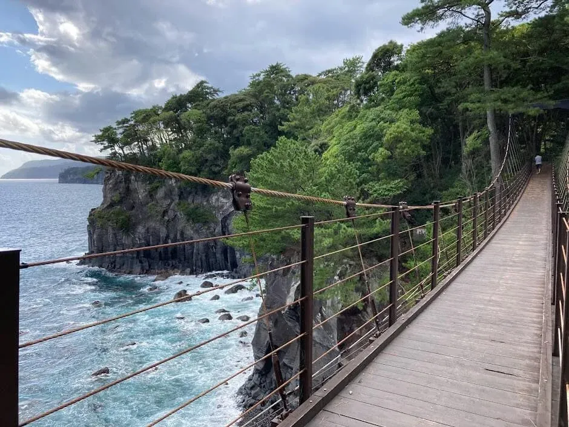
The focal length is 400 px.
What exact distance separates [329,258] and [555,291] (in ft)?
30.6

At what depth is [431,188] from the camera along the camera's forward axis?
16531mm

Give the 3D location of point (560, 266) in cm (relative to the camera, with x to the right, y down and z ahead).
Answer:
(164, 31, 238)

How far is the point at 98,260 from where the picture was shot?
33031mm

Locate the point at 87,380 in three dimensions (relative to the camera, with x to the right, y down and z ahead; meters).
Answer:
(-7.21, 6.09, 14.61)

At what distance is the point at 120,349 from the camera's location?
55.5 feet

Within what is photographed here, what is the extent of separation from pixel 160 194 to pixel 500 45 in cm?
2670

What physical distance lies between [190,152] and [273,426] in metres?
33.1

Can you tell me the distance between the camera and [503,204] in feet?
34.7

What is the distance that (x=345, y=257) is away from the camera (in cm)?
1216

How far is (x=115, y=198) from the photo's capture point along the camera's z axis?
112 feet

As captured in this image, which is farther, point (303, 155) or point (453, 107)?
point (453, 107)

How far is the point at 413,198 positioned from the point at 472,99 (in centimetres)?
457

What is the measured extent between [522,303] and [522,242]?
385cm

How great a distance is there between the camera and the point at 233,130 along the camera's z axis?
1328 inches

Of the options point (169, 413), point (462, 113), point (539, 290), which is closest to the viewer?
point (169, 413)

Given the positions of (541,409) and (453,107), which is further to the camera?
(453,107)

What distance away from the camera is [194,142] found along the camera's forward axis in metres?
35.3

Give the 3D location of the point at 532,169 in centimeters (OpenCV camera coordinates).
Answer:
(1187, -209, 1911)

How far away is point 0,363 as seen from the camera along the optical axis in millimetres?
949

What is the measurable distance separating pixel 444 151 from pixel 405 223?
5086mm

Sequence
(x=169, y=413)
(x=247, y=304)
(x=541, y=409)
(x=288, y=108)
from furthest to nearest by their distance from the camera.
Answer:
(x=288, y=108), (x=247, y=304), (x=541, y=409), (x=169, y=413)

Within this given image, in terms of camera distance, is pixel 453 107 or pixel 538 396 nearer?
pixel 538 396
